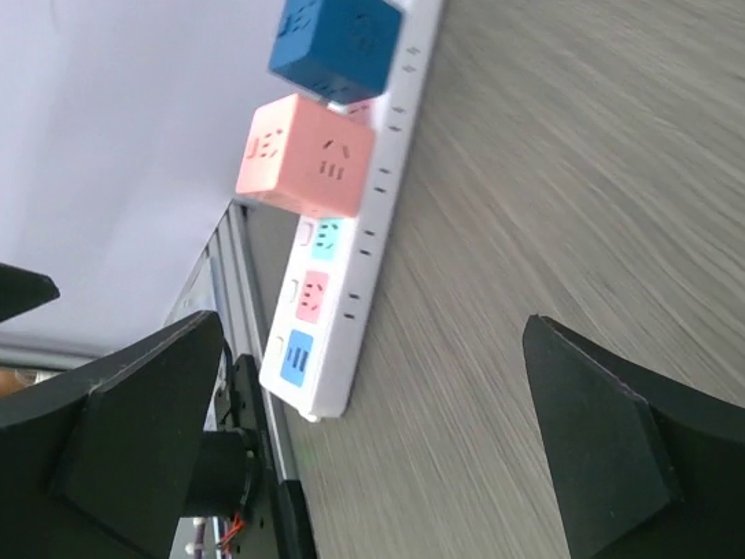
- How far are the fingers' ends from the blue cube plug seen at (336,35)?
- 233 millimetres
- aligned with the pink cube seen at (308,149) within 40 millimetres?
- no
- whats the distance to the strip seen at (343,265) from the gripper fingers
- 191 millimetres
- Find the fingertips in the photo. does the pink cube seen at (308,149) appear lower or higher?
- higher
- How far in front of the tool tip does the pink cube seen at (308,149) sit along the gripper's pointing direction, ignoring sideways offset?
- 172 millimetres
